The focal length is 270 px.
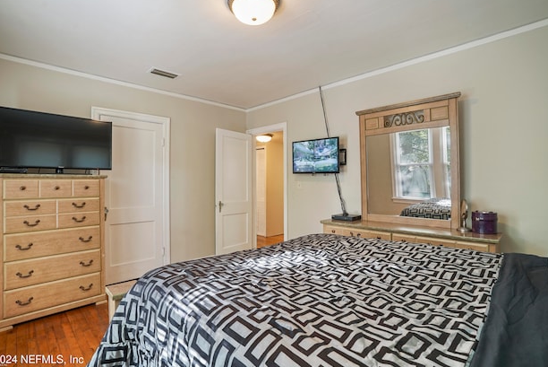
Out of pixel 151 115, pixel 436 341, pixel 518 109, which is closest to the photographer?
pixel 436 341

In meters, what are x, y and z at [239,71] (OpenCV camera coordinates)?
(-0.40, -1.29, 3.15)

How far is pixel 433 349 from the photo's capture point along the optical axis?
739mm

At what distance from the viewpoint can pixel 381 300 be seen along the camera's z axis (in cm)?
107

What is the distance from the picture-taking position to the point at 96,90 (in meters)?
3.23

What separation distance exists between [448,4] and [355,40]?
0.72 m

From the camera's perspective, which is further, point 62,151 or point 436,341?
point 62,151

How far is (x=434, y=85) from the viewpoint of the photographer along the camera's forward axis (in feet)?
9.18

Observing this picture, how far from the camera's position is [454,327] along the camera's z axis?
850 mm

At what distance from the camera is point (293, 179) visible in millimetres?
4090

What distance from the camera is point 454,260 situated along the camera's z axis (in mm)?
1533

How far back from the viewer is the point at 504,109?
7.93ft

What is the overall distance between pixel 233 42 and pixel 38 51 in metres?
1.90

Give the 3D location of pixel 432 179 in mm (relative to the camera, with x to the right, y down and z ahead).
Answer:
(1567, -44, 2732)

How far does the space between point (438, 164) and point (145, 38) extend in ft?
9.74

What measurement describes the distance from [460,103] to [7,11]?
384 centimetres

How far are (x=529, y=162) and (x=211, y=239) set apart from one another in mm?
3854

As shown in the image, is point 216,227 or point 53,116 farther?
point 216,227

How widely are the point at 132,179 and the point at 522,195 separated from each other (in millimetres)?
4100

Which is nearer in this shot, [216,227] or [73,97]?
[73,97]

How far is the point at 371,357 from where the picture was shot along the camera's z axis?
0.71m

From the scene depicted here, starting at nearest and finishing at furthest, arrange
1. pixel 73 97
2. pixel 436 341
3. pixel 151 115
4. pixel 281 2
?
pixel 436 341
pixel 281 2
pixel 73 97
pixel 151 115

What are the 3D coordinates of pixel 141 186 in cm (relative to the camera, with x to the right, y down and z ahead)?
(-175, 4, 358)
